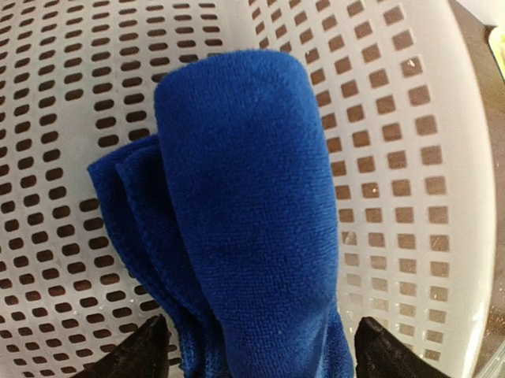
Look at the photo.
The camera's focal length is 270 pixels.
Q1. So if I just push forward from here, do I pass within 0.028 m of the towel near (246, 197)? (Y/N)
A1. N.

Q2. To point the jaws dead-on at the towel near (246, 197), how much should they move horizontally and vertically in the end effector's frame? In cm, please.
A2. 0.5 cm to the left; 5.4 cm up.

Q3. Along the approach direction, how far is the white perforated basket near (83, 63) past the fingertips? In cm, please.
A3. Around 6.0 cm.

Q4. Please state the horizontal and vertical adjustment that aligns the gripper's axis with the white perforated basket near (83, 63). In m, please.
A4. 0.093 m to the left; 0.107 m up.

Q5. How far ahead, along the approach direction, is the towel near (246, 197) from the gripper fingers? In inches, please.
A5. Around 0.3 in.

